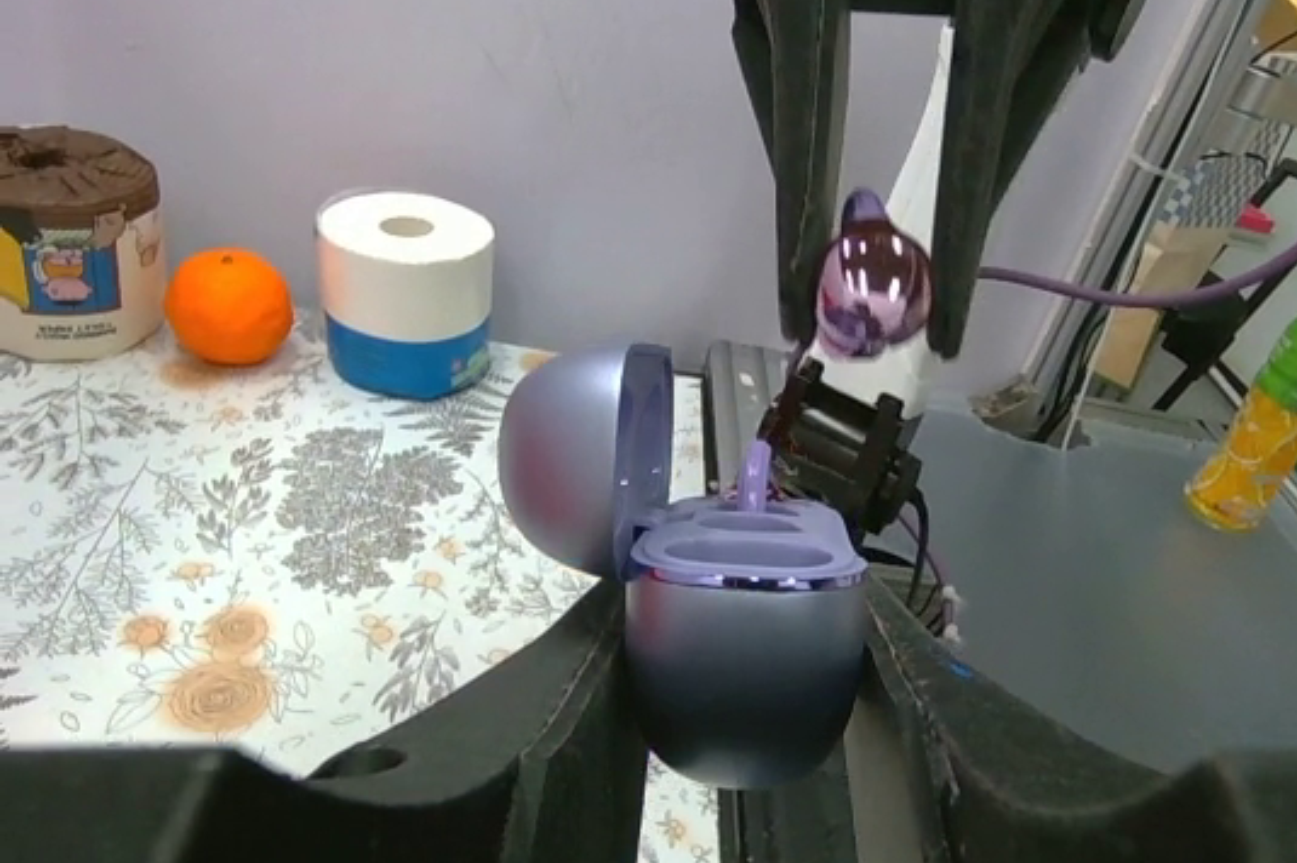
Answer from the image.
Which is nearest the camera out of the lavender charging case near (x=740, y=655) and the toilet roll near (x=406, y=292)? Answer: the lavender charging case
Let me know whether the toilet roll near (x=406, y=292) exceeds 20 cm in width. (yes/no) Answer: no
